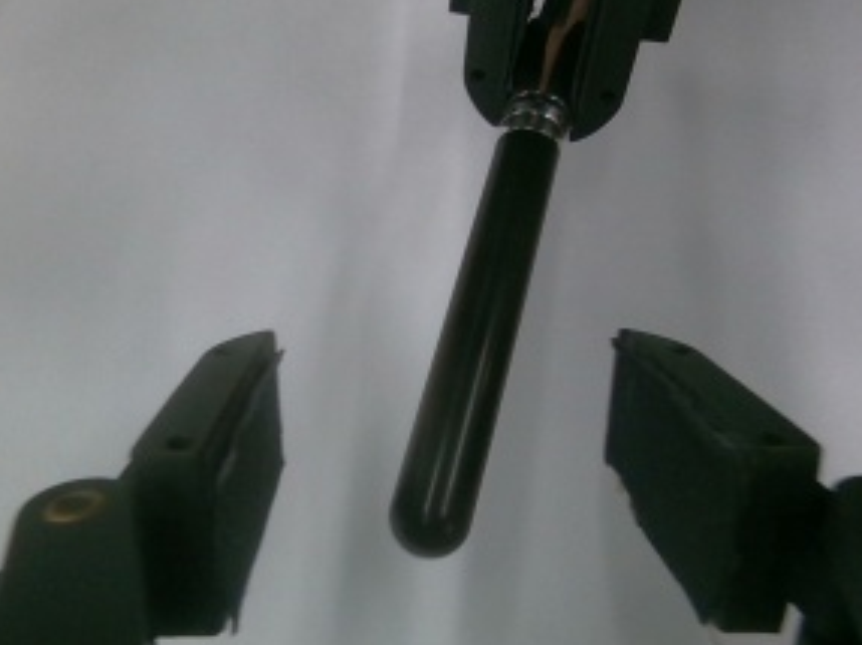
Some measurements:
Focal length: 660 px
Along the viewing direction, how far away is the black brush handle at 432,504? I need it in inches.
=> Roughly 3.6 inches from the viewpoint.
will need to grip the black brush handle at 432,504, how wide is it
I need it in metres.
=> Probably around 0.012 metres.
